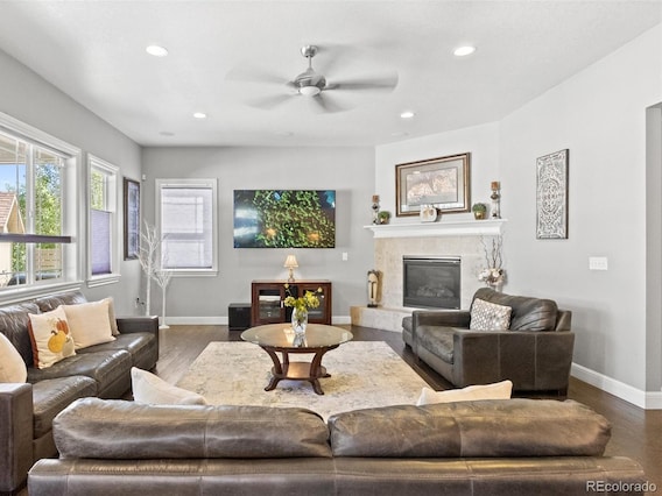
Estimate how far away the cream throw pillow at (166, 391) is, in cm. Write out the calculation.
Opposite edges: (130, 376), (207, 403)
Real size ~ 30.9 cm
Apparent size = sqrt((207 - 130)**2 + (403 - 376)**2) = 82 px
Focal length ~ 400 px
Depth = focal length * real size / apparent size = 400 * 30.9 / 82 = 150.7 cm
